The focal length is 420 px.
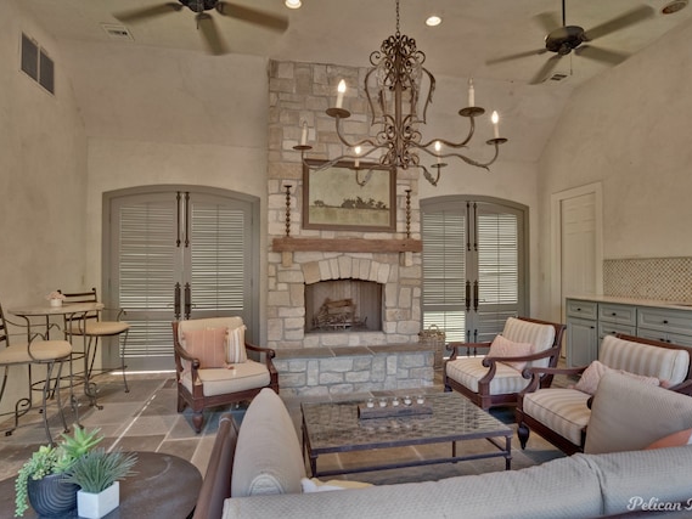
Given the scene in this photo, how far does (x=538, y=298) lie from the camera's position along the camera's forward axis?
671 centimetres

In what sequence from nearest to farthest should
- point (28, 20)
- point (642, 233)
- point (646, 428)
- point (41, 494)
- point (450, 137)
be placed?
point (41, 494)
point (646, 428)
point (28, 20)
point (642, 233)
point (450, 137)

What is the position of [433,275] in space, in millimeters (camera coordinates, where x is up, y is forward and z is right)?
(-245, 6445, 1362)

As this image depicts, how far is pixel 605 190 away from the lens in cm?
535

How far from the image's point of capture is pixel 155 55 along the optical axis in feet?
16.0

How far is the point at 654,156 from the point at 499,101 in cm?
207

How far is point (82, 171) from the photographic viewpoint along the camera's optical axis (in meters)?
5.33

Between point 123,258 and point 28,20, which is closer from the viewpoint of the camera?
point 28,20

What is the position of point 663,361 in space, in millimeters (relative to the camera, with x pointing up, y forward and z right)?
(-679, 2717, 2111)

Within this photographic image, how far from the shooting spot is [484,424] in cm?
262

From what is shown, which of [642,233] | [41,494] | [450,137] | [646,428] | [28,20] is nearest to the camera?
[41,494]

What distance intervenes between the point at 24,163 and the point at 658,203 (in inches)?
260

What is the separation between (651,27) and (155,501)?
5.76 metres

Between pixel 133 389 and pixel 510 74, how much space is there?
19.6ft

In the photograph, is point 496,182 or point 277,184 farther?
point 496,182

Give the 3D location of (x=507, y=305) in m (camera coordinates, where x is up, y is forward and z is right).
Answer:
(-0.75, 6.67, 2.62)

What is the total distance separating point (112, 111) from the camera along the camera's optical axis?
5.30m

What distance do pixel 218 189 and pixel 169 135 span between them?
91cm

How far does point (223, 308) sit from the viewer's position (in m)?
5.78

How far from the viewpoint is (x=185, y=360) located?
3.91m

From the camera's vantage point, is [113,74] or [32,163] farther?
[113,74]

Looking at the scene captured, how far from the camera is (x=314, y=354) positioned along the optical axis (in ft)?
15.4

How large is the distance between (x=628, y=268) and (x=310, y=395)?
4.15 metres
